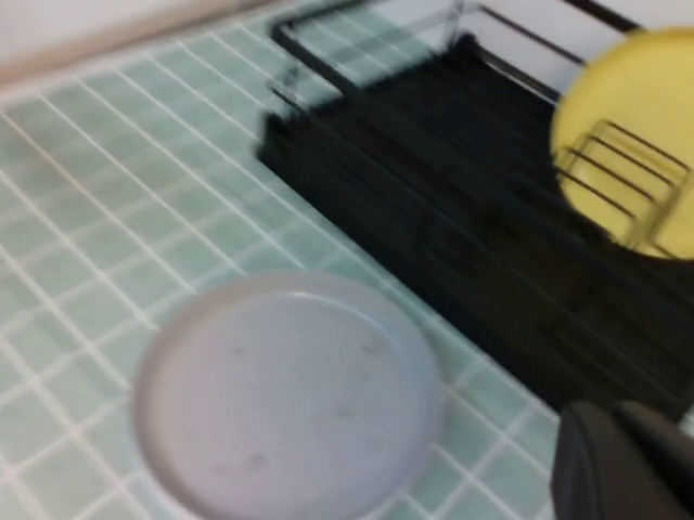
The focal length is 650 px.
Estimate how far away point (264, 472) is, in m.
0.397
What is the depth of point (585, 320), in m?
0.485
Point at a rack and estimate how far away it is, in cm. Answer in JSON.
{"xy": [455, 239], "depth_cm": 51.8}
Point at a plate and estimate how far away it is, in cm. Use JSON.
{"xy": [287, 391], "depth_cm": 43.5}
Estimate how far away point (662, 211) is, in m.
0.516
